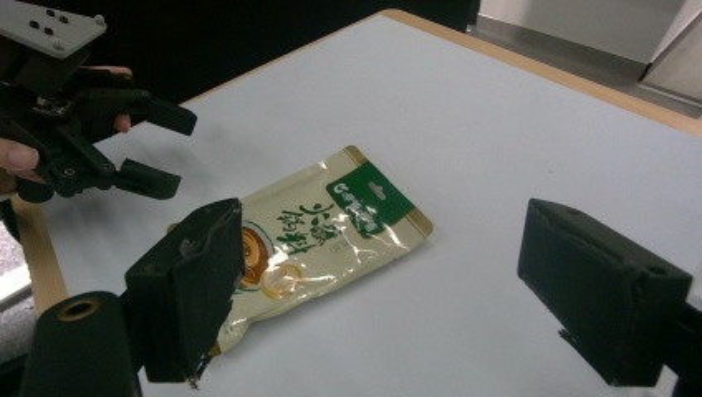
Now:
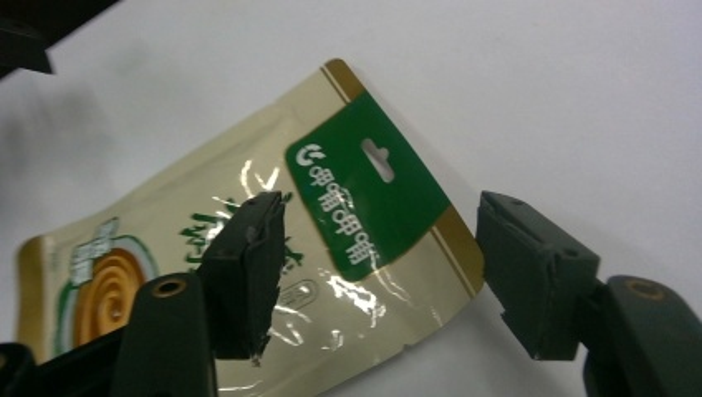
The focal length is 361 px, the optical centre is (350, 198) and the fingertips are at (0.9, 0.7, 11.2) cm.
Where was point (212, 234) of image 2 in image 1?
[295, 219]
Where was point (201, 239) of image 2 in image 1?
[289, 221]
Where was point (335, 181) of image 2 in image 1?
[355, 198]
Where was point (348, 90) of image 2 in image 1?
[359, 160]
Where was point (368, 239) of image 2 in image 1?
[374, 221]
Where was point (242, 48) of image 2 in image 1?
[291, 135]
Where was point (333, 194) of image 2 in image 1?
[356, 204]
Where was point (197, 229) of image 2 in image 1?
[286, 217]
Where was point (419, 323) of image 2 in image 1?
[400, 251]
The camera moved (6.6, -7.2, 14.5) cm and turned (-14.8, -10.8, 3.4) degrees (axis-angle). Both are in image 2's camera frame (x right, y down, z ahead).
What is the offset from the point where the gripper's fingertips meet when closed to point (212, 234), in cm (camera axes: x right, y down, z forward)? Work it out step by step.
Same point in image 1: (295, 219)
Lens distortion: small
Corrected for the turn = (295, 219) rotated by (14.8, 10.8, -3.4) degrees = (362, 126)
Disparity in x = 362 − 212 = 150 px
Pixels from centre = 362 − 350 = 12 px
Depth = (focal length × move right − pixels from centre × move ahead) ÷ disparity = (361 × 6.6 − 12 × 14.5) ÷ 150 = (2382.6 − 174) ÷ 150 = 2208.6 ÷ 150 = 14.7 cm
Right of the camera = (x − centre x) × depth ÷ focal length = (212 − 350) × 14.7 ÷ 361 = -5.6 cm
Down from the camera = (y − centre y) × depth ÷ focal length = (234 − 198) × 14.7 ÷ 361 = 1.5 cm
From the fingertips = (right, down, depth) − fingertips = (-5.6, 1.5, 14.7) − (0.9, 0.7, 11.2) = (-6.5, 0.8, 3.5) cm
Between the fingers? no
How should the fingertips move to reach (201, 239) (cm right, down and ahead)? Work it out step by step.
Same point in image 1: (289, 221)
Lens distortion: small
Corrected for the turn = (289, 221) rotated by (14.8, 10.8, -3.4) degrees = (356, 129)
Disparity in x = 356 − 201 = 155 px
Pixels from centre = 356 − 350 = 6 px
Depth = (focal length × move right − pixels from centre × move ahead) ÷ disparity = (361 × 6.6 − 6 × 14.5) ÷ 155 = (2382.6 − 87) ÷ 155 = 2295.6 ÷ 155 = 14.8 cm
Right of the camera = (x − centre x) × depth ÷ focal length = (201 − 350) × 14.8 ÷ 361 = -6.1 cm
Down from the camera = (y − centre y) × depth ÷ focal length = (239 − 198) × 14.8 ÷ 361 = 1.7 cm
From the fingertips = (right, down, depth) − fingertips = (-6.1, 1.7, 14.8) − (0.9, 0.7, 11.2) = (-7.0, 1.0, 3.6) cm
Between the fingers? no
